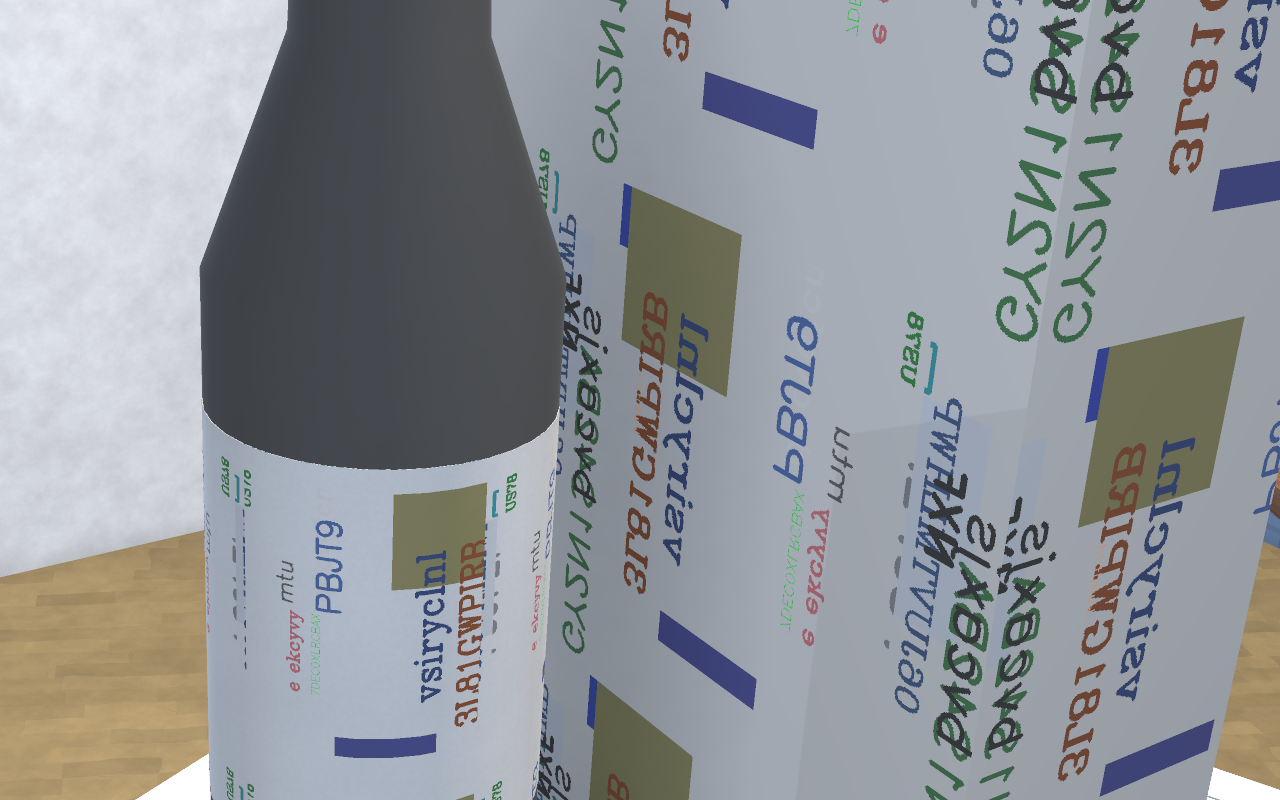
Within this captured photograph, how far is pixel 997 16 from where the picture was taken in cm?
25.1

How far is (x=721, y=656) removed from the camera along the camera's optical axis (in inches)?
12.93

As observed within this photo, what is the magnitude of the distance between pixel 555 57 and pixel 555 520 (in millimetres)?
91

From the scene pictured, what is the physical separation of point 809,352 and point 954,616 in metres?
0.05

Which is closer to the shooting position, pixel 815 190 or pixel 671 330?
pixel 815 190

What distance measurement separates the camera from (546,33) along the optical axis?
34.0 centimetres

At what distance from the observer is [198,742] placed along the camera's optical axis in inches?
112.09

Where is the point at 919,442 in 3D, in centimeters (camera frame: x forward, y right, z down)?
(27.7, 4.2, 0.6)

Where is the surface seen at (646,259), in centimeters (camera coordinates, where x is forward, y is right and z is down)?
(32.7, 0.1, -2.5)

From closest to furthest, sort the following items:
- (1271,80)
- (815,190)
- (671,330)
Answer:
1. (1271,80)
2. (815,190)
3. (671,330)

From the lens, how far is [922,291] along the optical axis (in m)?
0.27

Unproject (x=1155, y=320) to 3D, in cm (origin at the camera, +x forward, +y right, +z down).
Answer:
(26.9, 7.5, -1.2)

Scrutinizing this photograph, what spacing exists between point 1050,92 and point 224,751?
17.9 centimetres

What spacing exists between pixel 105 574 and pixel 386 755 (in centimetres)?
316.5

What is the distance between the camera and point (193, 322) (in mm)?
3349

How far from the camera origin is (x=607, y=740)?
0.36 metres

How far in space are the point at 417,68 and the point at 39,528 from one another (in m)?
3.21

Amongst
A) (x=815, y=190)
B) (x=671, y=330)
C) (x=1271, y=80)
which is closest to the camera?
(x=1271, y=80)

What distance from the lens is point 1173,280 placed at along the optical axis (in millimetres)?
268

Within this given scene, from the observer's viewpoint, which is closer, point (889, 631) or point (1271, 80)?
point (1271, 80)

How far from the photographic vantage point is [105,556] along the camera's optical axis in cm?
338.8

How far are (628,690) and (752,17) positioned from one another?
0.13 metres

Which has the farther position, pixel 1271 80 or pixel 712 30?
pixel 712 30
